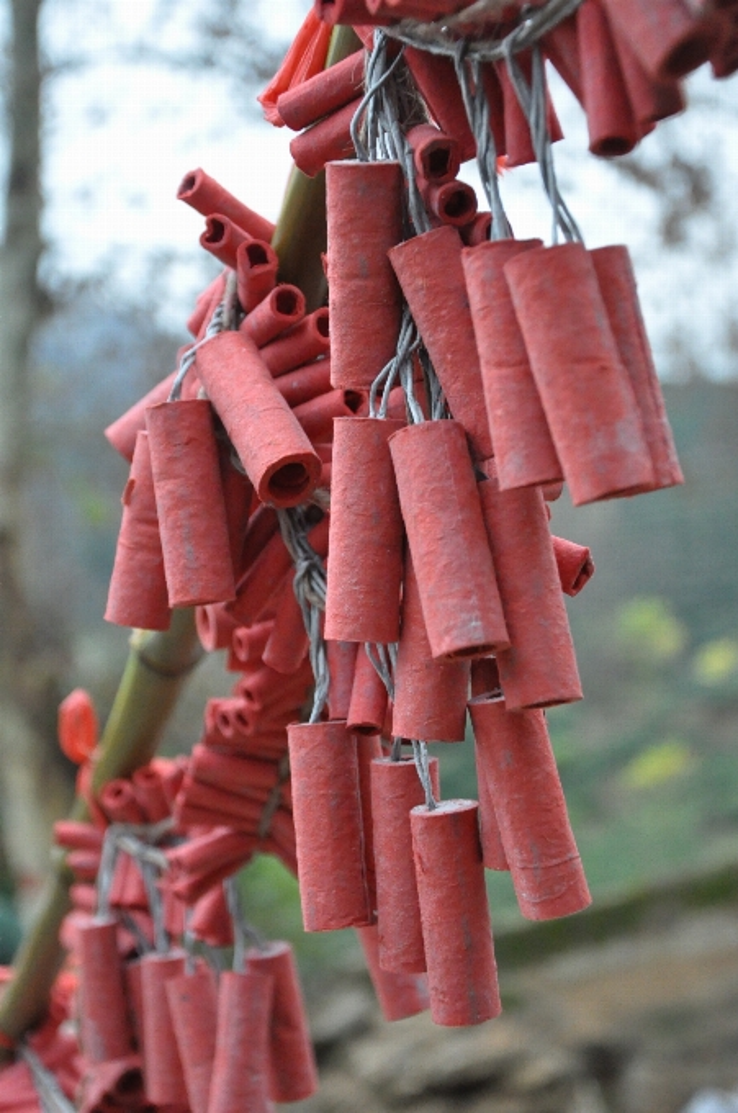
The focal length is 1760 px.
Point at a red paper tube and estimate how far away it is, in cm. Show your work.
Pixel: (580, 372)
Endpoints: (540, 247), (616, 493)
Apparent span = sqrt((616 - 540)^2 + (493 - 247)^2) = 257 px
Actual span ≈ 4.1 cm
Distance from the camera = focal length * actual span / apparent span = 1760 * 4.1 / 257 = 28.1 cm
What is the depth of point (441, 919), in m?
0.328
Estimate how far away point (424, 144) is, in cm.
32.2
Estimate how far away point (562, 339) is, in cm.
28.1
